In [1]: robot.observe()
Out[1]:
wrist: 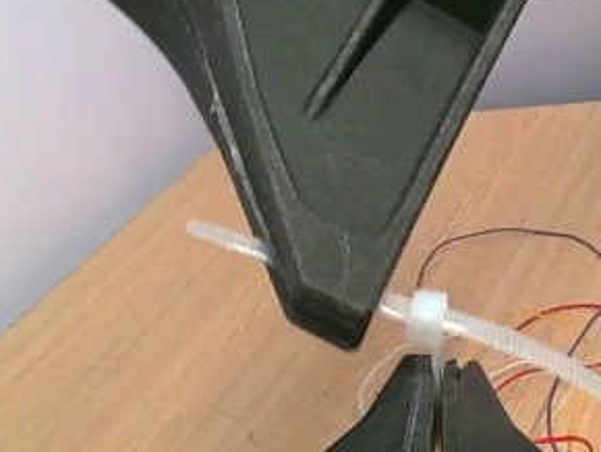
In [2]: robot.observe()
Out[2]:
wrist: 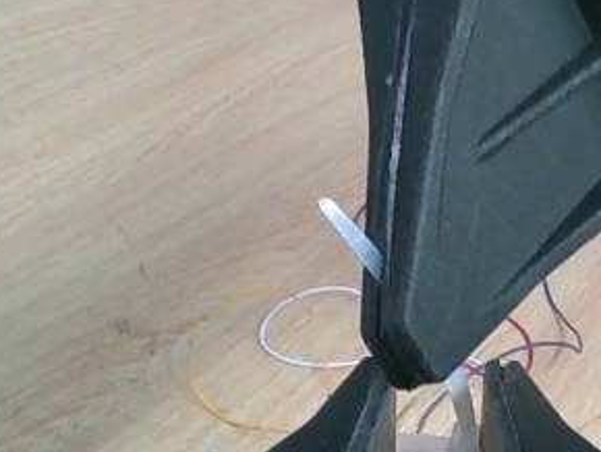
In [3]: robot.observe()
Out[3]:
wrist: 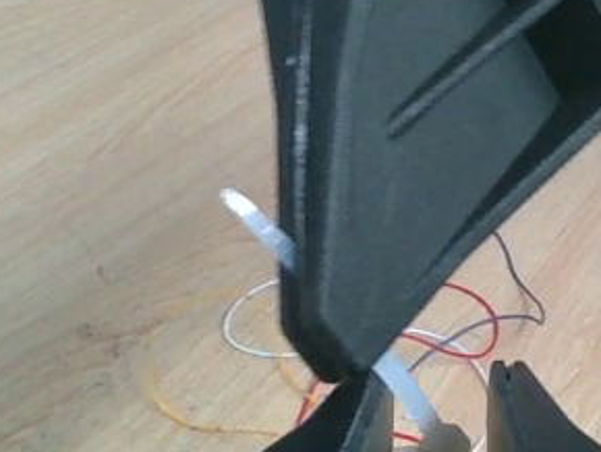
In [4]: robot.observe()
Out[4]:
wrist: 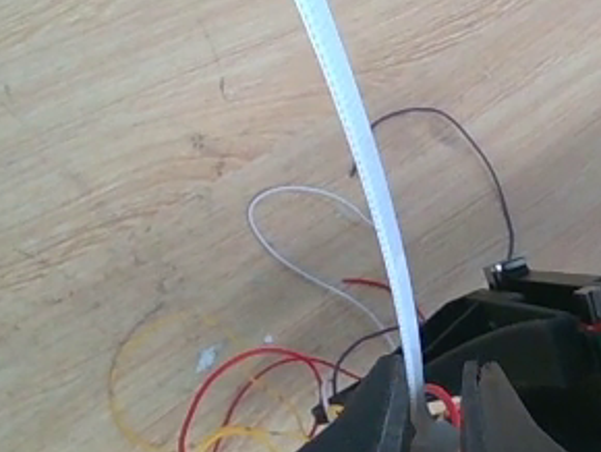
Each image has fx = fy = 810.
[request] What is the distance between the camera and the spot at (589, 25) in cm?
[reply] 64.1
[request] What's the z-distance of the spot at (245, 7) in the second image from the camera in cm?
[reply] 73.8
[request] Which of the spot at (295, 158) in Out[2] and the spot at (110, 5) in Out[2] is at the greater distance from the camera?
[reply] spot at (110, 5) in Out[2]
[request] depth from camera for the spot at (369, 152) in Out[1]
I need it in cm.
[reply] 13.8
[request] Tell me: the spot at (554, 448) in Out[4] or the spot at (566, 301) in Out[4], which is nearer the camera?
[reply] spot at (554, 448) in Out[4]
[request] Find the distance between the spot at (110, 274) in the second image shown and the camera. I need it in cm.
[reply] 47.0
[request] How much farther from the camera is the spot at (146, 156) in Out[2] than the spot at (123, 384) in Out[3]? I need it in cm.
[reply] 14.3
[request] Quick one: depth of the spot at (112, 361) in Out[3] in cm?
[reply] 42.6
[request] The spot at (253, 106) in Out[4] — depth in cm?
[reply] 51.3
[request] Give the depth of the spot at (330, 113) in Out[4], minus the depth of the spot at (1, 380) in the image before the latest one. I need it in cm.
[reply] 11.6
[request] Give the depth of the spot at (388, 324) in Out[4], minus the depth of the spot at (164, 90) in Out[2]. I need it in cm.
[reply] -15.1
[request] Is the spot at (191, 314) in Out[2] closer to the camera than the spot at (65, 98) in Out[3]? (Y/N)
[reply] Y
